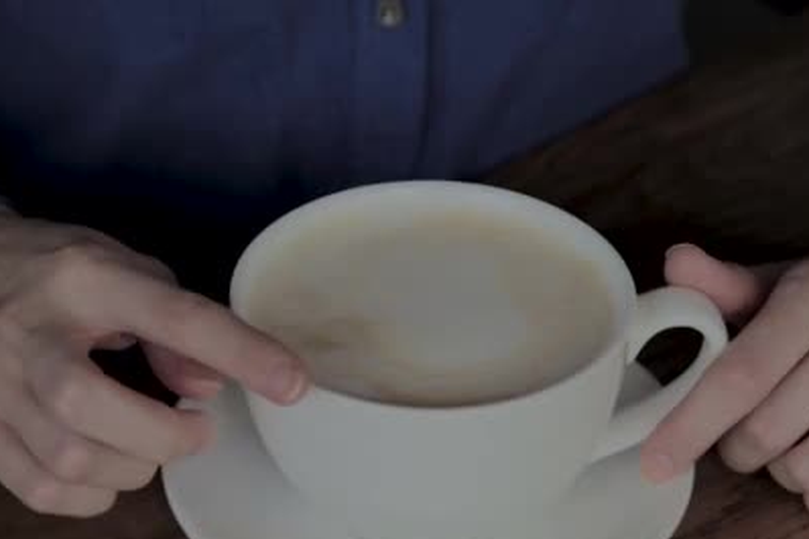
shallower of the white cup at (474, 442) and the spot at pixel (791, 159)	white cup at (474, 442)
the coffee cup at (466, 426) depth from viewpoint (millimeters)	577
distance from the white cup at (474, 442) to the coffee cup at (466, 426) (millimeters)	8
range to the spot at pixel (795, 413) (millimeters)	656
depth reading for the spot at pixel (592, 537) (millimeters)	638
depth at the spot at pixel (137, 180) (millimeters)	846
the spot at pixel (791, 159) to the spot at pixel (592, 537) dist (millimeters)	245
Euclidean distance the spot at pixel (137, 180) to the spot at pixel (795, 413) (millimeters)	314
